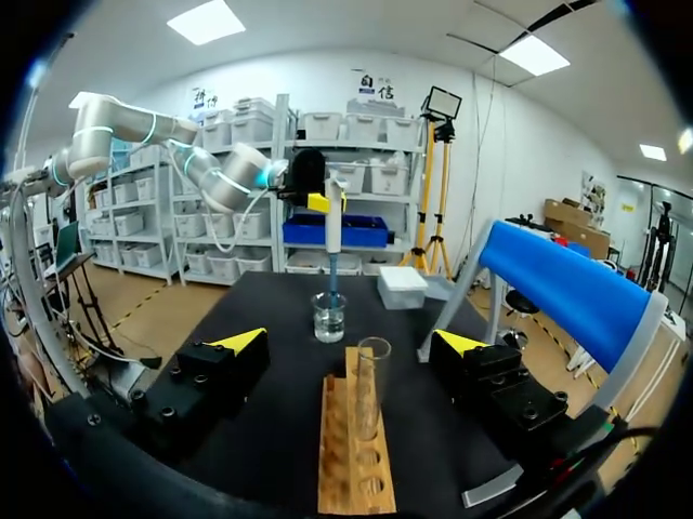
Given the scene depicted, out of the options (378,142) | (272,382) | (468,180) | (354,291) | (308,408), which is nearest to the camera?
(308,408)

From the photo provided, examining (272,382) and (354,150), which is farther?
(354,150)

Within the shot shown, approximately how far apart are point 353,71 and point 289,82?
0.69m

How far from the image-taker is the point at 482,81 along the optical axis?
183.2 cm

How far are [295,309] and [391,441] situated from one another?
378mm

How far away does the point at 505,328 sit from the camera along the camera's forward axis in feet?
5.17

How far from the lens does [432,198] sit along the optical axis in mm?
2250

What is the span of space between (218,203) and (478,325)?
0.68 meters

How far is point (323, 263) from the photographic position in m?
2.06

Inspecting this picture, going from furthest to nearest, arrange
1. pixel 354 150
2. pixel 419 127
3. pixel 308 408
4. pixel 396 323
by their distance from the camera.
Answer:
1. pixel 354 150
2. pixel 419 127
3. pixel 396 323
4. pixel 308 408

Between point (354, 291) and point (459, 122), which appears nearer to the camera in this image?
point (354, 291)

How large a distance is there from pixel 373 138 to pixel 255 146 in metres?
0.96

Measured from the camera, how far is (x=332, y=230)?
36.5 centimetres

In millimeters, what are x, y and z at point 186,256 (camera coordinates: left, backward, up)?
(1744, -1975, -45)

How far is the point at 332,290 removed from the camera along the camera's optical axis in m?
0.42

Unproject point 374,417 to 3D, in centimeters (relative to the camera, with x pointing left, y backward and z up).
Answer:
(-1.9, -15.2, -13.7)

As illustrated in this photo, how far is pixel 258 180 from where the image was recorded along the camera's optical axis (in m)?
0.51

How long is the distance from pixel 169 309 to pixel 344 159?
218.6cm

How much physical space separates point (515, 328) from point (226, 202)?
7.296 ft

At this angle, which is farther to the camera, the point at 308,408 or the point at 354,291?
the point at 354,291

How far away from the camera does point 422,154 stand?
1608mm

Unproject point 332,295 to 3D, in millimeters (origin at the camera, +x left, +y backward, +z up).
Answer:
(34, -424, -81)

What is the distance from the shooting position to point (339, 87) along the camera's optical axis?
1.91 metres
